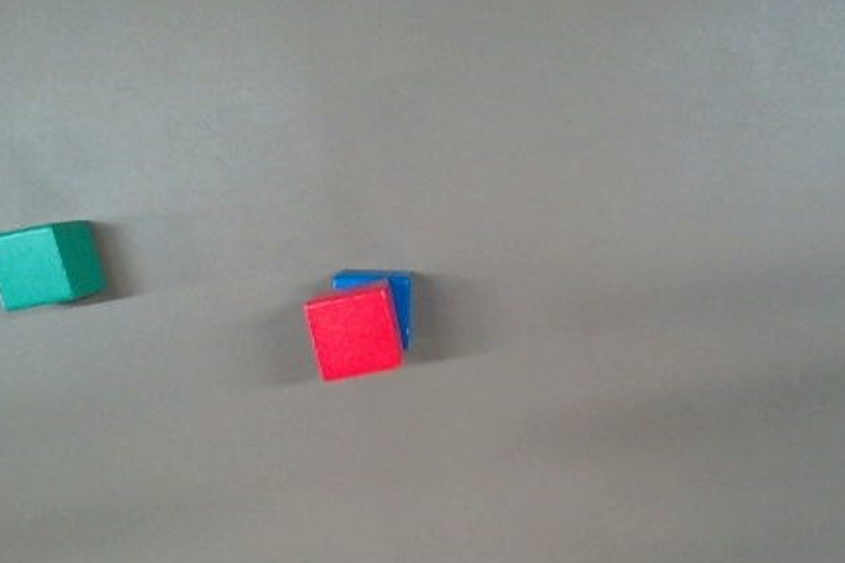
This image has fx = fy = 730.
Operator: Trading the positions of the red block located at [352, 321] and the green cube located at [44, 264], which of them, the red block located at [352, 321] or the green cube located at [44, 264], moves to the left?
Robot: the red block
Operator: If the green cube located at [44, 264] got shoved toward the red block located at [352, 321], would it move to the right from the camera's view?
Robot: yes
